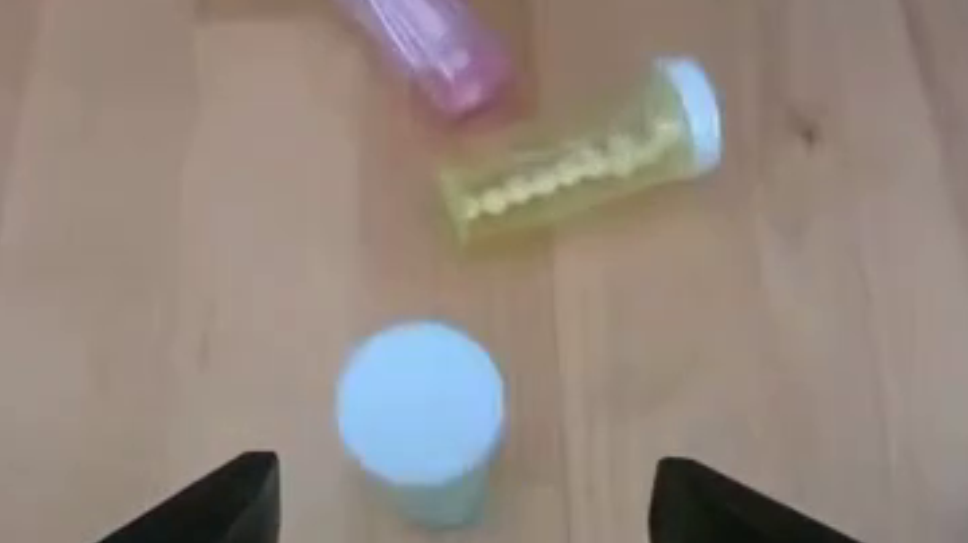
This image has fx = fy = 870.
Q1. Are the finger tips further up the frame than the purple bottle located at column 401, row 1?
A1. no

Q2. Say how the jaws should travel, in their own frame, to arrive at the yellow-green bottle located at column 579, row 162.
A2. 1.3 inches to the right, 1.1 inches up and 4.2 inches forward

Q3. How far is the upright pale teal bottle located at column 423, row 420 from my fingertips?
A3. 1.0 inches

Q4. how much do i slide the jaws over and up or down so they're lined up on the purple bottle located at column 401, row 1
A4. 0.3 inches to the left and 2.5 inches up

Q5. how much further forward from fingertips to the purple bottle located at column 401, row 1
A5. 5.5 inches

